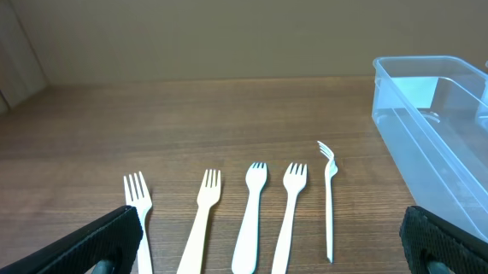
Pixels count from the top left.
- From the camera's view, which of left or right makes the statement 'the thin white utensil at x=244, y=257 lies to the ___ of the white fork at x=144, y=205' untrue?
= left
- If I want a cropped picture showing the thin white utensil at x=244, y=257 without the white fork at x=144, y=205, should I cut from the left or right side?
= left
